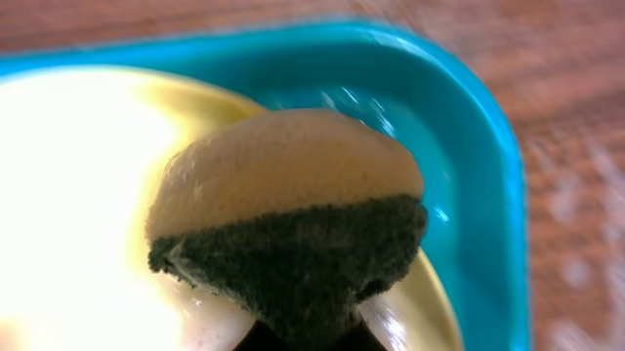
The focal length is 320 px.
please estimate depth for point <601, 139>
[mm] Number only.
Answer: 98
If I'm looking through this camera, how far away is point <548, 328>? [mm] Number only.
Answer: 104
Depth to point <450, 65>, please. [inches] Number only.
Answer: 3.4
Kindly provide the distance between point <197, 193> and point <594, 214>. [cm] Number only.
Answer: 12.0
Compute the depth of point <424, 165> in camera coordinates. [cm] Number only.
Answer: 9.7
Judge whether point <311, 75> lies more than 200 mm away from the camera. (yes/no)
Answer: No
